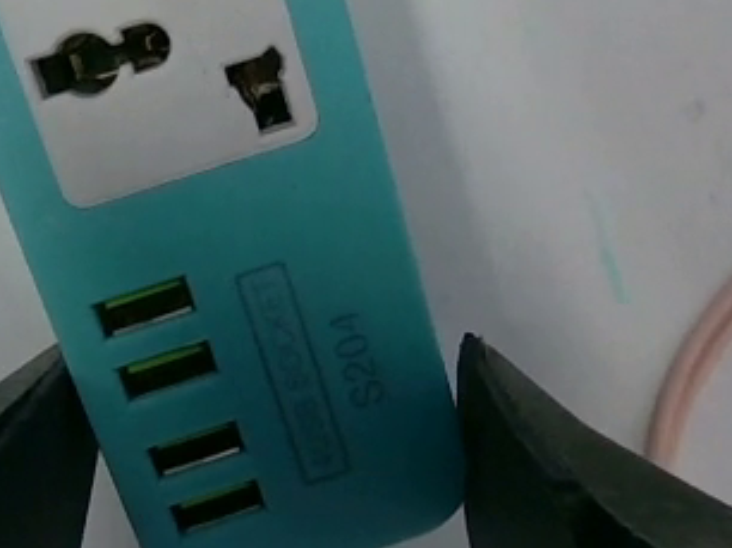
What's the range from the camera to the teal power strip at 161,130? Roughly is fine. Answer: 11 cm
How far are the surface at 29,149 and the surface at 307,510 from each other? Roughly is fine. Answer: 6 cm
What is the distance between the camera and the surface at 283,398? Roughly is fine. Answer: 12 cm
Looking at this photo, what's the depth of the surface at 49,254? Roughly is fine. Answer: 11 cm
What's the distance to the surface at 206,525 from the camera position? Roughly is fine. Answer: 13 cm
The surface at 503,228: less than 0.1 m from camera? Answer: No
